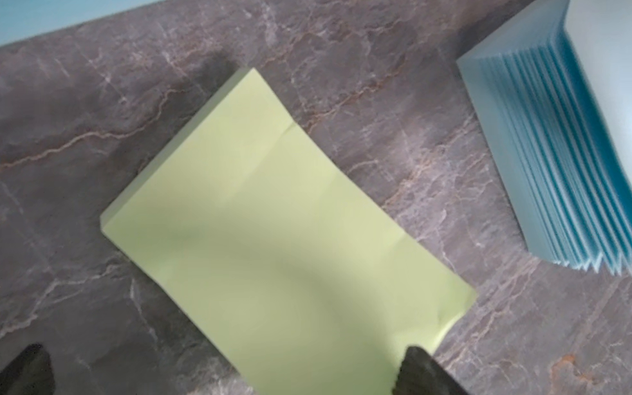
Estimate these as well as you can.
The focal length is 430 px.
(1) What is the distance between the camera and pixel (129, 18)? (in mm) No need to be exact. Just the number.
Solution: 95
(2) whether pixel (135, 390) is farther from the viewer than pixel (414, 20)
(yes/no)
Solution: no
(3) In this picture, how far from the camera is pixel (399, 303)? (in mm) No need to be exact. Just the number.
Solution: 113
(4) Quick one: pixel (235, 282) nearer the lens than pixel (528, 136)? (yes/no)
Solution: yes
